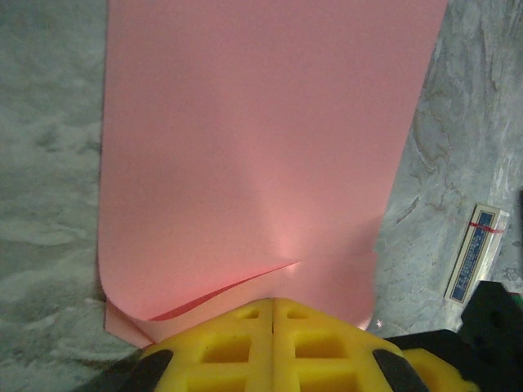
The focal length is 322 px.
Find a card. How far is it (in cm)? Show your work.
Location: (476, 249)
Endpoints: (459, 303), (493, 206)
Span in the image = √((493 − 459)² + (303 − 206)²) = 103 px
Actual span ≈ 8.8 cm
Distance from the camera = focal length × actual span ÷ span in the image = 322 × 8.8 ÷ 103 = 27.5 cm
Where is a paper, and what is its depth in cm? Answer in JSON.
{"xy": [261, 147], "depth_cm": 7.3}
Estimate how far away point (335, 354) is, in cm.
7.0
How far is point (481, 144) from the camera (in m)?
0.23
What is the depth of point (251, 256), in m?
0.08
